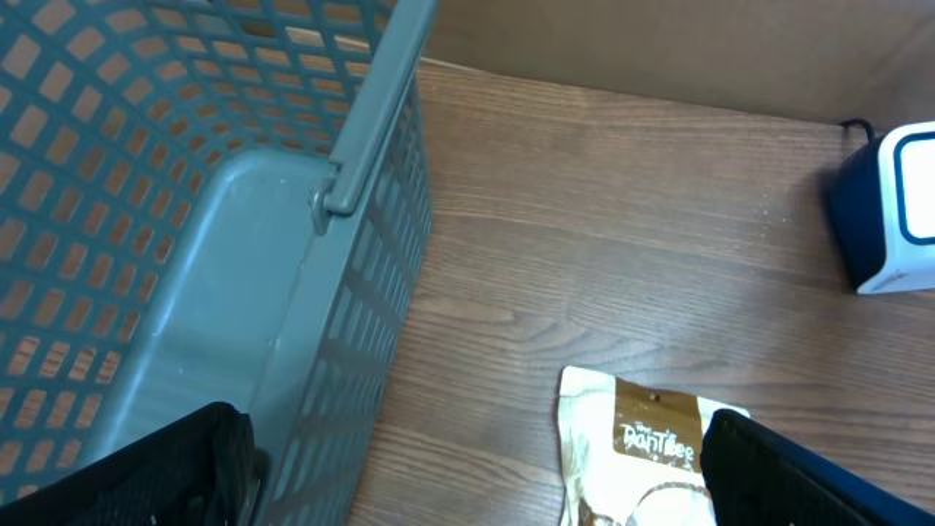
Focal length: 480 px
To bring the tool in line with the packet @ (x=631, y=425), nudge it right.
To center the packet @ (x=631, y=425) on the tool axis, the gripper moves 0.126 metres to the right and 0.203 metres down.
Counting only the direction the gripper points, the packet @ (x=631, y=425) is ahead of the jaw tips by 0.205 metres.
